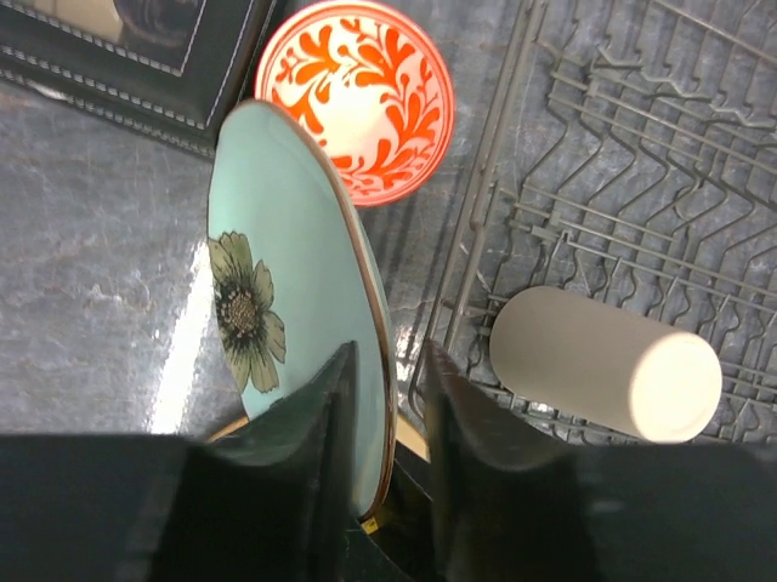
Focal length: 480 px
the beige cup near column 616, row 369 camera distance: 246 millimeters.
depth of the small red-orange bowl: 301 millimeters.
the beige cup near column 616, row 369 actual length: 145 millimeters.
